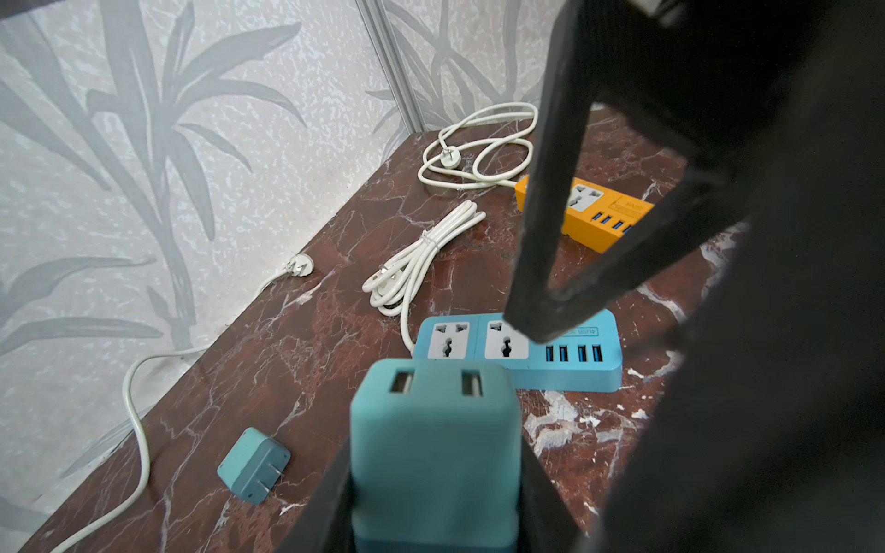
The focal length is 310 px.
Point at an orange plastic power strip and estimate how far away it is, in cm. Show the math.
Location: (604, 212)
Edges: (594, 249), (614, 190)
Apparent size = sqrt((614 - 594)**2 + (249 - 190)**2) = 62 px
True size ~ 6.0 cm
Distance from the camera = focal length * true size / apparent size = 310 * 6.0 / 62 = 30.0 cm
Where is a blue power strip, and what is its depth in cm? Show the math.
Location: (579, 363)
Edges: (414, 350), (621, 350)
Apparent size = 621 - 414 = 207 px
True size ~ 15.7 cm
Distance from the camera = focal length * true size / apparent size = 310 * 15.7 / 207 = 23.5 cm
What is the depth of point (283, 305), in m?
0.44
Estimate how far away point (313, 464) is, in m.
0.27
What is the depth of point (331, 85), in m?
0.58
